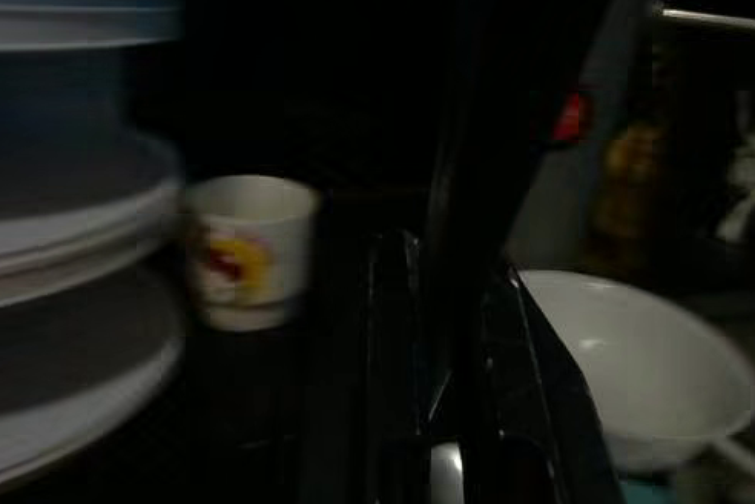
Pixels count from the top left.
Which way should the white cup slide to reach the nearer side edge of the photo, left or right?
left
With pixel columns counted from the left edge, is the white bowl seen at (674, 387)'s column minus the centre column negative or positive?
positive
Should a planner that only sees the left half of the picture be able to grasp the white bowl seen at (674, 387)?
no
